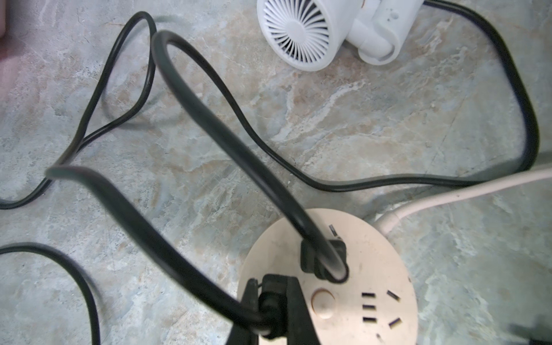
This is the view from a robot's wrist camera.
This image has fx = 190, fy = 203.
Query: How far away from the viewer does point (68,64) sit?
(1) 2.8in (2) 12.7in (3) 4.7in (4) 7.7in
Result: 4
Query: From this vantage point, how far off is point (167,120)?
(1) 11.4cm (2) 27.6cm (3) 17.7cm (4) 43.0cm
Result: 3
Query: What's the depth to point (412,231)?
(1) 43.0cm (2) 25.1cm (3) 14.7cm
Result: 3
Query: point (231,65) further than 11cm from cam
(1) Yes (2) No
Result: 1
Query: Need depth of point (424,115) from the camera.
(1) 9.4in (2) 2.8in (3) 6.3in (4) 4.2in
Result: 3
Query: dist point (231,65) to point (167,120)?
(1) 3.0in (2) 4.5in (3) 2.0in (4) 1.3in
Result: 1
